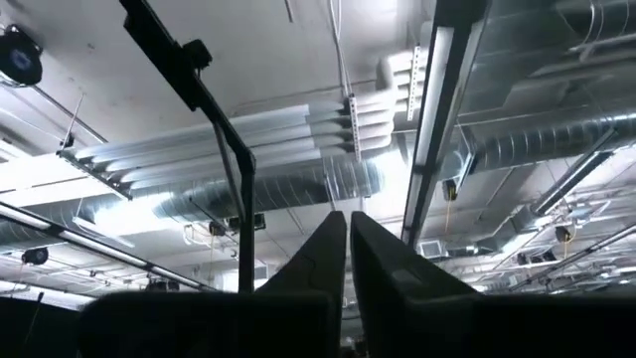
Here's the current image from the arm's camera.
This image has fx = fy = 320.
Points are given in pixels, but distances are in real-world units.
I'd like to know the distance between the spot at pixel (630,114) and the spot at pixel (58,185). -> 3.17 m
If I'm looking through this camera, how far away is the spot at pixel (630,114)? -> 1.61 m
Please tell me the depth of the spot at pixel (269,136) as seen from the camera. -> 1.76 m
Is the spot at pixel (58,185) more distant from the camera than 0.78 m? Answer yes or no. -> yes
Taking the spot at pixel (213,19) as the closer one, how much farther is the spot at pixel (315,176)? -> 0.74 m
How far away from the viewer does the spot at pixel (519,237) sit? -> 3.49 m
